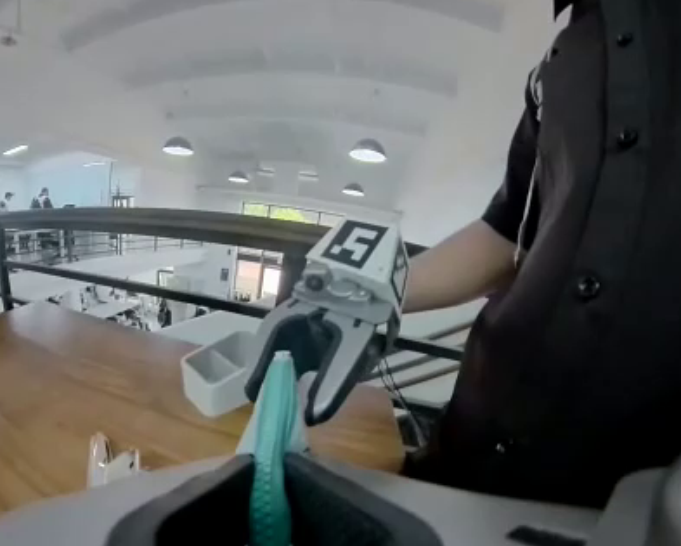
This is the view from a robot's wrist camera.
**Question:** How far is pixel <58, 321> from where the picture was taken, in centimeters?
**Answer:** 38.4 cm

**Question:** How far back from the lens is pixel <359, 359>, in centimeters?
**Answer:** 21.2 cm

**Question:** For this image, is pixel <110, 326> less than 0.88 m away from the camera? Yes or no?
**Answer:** yes

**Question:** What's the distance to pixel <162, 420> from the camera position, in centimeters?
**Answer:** 25.4 cm

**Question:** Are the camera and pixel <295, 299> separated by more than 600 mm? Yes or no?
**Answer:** no

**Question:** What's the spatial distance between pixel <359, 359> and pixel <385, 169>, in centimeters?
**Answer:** 585.6 cm

